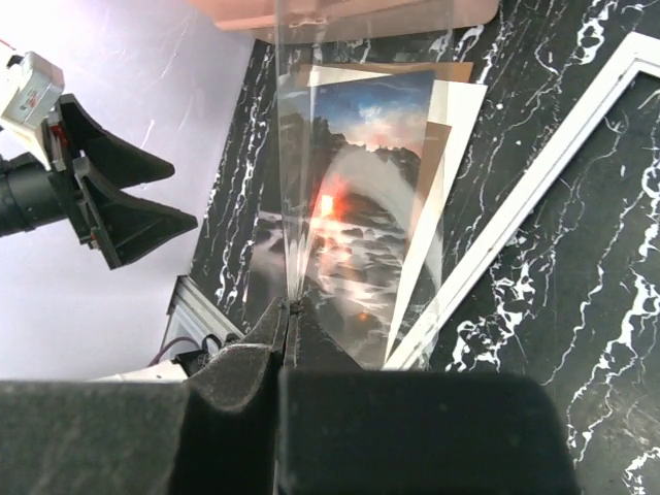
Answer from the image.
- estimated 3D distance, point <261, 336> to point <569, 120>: 43.0 cm.
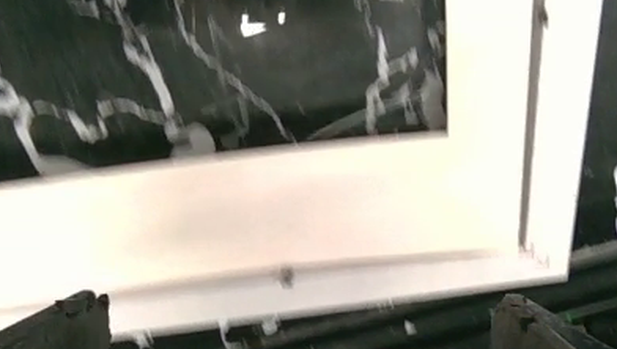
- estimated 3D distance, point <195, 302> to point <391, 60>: 11.5 cm.
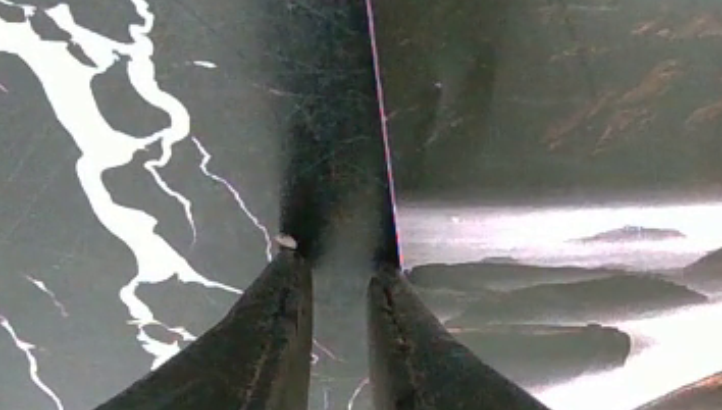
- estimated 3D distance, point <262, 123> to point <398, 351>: 4.1 cm.
